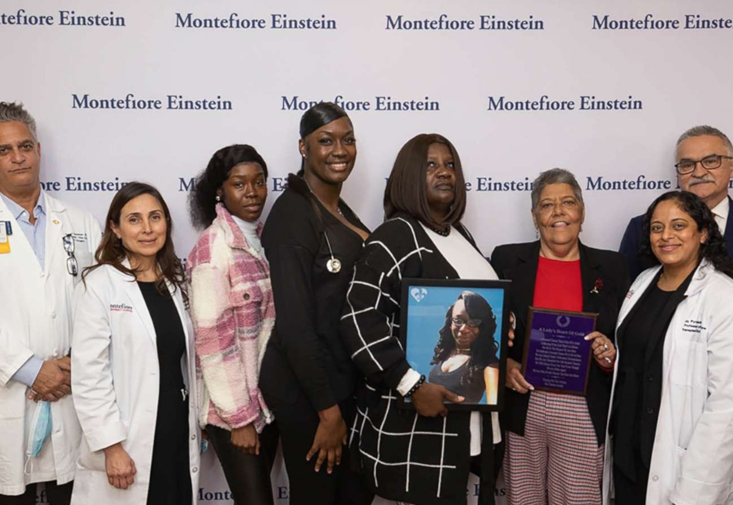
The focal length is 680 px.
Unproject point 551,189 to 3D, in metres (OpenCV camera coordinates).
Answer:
(0.63, -0.21, 2.56)

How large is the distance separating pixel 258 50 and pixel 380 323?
1.41m

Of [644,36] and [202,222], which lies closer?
[202,222]

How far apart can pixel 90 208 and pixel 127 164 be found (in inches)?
9.8

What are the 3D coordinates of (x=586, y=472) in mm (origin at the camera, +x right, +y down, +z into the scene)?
(767, 790, 2512)

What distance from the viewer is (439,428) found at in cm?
231

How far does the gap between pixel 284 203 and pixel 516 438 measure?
1232 mm

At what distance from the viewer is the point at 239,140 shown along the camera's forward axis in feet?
9.74

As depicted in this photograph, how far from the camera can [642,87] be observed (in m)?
3.25

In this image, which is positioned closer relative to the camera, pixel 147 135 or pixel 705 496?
pixel 705 496

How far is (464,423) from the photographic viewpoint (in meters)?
2.33

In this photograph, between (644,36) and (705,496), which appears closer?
(705,496)

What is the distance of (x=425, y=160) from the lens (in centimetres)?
239

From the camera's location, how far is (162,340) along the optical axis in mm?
2242

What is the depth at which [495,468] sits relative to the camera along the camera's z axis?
2574mm

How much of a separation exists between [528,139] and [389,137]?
0.61 metres

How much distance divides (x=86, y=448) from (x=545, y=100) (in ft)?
7.82

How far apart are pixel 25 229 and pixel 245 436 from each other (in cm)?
112

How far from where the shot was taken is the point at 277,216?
236cm

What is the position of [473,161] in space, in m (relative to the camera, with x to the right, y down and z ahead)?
(0.44, -0.39, 3.13)

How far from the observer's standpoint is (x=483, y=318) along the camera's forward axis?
230cm
